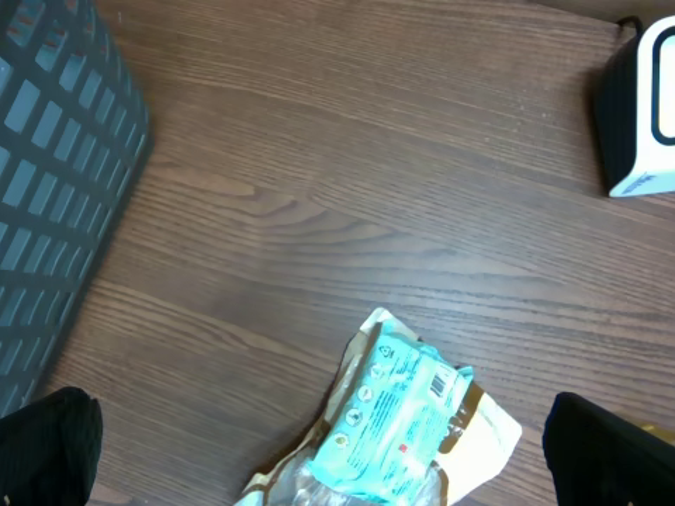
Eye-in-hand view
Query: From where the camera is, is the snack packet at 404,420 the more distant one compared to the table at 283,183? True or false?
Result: False
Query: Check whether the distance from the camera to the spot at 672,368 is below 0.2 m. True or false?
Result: False
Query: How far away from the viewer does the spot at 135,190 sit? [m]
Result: 0.41 m
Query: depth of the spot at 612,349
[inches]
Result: 16 in
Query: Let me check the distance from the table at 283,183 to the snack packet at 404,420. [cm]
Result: 22 cm
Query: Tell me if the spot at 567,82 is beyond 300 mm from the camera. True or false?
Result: True
